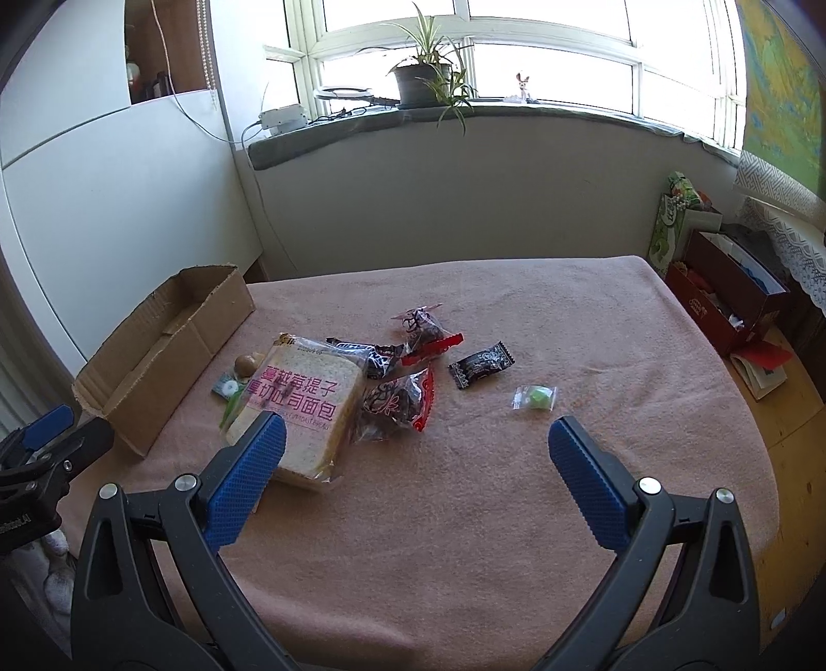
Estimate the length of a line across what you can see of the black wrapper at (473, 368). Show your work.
Actual size ≈ 5.3 cm
Opposite edges: (453, 378), (509, 352)
Size in pixels = √((509 − 453)² + (378 − 352)²) = 62 px
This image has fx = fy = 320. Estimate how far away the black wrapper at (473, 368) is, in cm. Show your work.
Depth = focal length × actual size ÷ size in pixels = 320 × 5.3 ÷ 62 = 27.4 cm
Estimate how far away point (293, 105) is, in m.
0.659
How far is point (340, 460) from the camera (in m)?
0.217
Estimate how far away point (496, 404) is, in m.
0.239
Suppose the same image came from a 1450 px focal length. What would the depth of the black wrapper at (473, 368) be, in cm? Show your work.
Depth = focal length × actual size ÷ size in pixels = 1450 × 5.3 ÷ 62 = 124.0 cm
